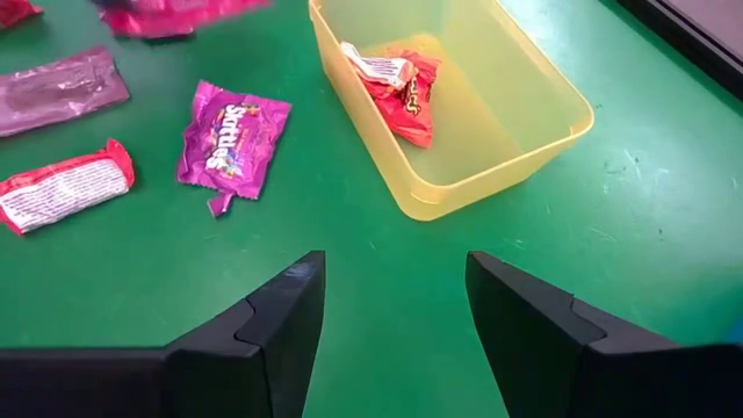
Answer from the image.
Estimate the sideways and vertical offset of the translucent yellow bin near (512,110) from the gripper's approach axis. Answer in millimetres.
Move the gripper 96 millimetres right and 24 millimetres up.
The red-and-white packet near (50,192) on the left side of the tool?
Yep
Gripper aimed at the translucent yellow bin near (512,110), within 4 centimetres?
Nope
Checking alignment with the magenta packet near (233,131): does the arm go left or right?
Easy: left.
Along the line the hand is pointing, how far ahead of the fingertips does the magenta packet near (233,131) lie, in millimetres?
Around 173 millimetres to go.
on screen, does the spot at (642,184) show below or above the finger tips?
The spot at (642,184) appears above the finger tips in the shot.
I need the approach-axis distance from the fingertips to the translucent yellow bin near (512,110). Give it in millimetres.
Roughly 197 millimetres.
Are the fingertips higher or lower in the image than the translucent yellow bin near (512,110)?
The fingertips are lower in the image.
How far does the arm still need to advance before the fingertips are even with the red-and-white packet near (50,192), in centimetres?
About 12.6 centimetres, forward only.
